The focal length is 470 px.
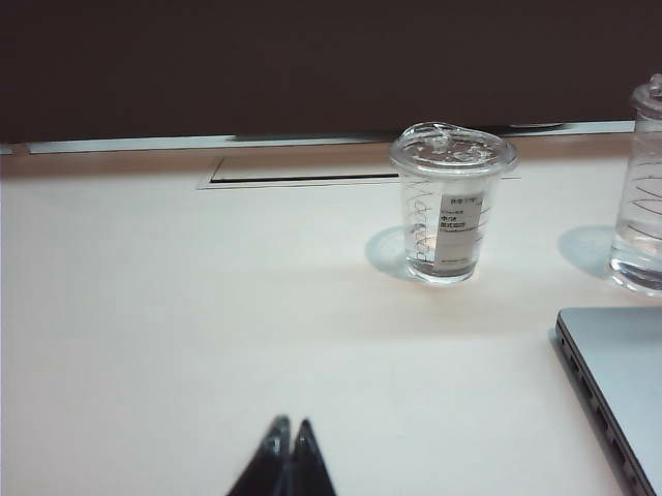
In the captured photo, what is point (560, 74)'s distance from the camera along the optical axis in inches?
24.91

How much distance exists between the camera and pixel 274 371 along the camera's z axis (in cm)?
31.5

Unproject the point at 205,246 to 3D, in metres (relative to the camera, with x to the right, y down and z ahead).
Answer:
(-0.133, -0.003, 0.463)

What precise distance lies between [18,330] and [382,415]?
28.7 cm

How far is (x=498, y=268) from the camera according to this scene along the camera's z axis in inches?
16.16

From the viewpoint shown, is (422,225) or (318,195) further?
(318,195)

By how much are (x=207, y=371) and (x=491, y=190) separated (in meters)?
0.244

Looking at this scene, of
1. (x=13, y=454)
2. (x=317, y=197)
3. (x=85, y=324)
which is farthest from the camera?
(x=317, y=197)

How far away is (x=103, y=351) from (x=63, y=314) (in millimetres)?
69

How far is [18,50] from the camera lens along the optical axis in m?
0.633

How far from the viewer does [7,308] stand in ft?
1.270

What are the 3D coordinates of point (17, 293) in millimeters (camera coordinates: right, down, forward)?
(-277, 38, 405)

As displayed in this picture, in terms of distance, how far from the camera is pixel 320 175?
0.611 m

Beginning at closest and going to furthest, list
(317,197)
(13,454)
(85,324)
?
(13,454), (85,324), (317,197)

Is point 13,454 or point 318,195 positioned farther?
point 318,195

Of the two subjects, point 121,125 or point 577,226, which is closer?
point 577,226

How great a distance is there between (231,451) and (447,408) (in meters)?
0.128

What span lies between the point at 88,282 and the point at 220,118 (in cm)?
34.7

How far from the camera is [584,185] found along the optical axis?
550 millimetres

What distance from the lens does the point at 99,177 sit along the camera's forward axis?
63.0 centimetres

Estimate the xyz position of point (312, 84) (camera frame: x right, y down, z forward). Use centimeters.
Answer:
(-3.7, -22.8, 65.0)

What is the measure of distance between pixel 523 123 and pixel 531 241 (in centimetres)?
29.5

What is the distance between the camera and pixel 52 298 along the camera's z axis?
0.397m
